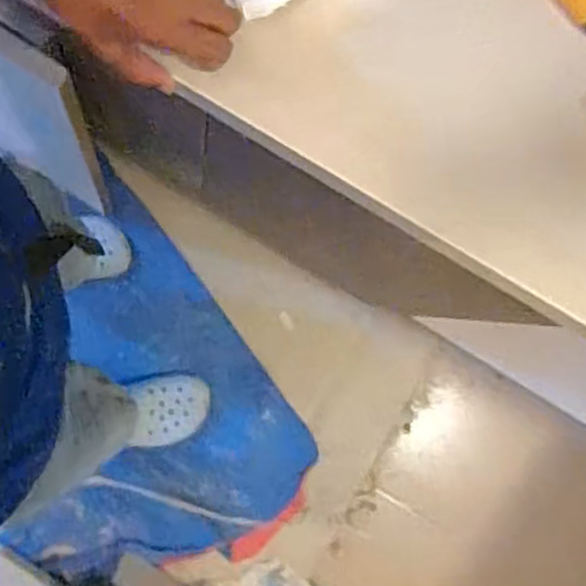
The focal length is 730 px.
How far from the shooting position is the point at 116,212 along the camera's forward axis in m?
1.248

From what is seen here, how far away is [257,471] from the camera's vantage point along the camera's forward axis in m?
1.401

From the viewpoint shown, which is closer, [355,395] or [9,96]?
[9,96]

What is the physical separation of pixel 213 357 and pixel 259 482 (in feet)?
0.761

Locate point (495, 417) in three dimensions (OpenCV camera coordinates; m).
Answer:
(0.371, 0.216, 1.510)

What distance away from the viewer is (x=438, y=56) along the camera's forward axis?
566 millimetres

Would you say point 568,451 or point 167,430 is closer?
point 167,430

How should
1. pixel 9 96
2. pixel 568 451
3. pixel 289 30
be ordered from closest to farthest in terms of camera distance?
pixel 289 30
pixel 9 96
pixel 568 451

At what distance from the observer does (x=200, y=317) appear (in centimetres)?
138.3

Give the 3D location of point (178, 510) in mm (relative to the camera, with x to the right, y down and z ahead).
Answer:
(-216, 380, 1394)

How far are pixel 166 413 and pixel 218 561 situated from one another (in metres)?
0.270

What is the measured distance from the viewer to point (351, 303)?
1.406 m

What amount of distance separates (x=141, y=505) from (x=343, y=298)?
52.4 cm

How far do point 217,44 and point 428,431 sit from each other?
3.770 ft

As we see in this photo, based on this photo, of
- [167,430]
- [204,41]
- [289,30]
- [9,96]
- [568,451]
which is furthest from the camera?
[568,451]

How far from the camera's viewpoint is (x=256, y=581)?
1.434m

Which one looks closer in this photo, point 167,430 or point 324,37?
point 324,37

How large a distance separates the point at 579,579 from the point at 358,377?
0.537m

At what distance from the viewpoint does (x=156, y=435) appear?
1.366 metres

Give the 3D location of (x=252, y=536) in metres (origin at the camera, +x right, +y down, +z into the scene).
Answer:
(-0.083, 0.416, 1.397)

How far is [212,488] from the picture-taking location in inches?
54.89

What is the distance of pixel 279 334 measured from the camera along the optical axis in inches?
55.34
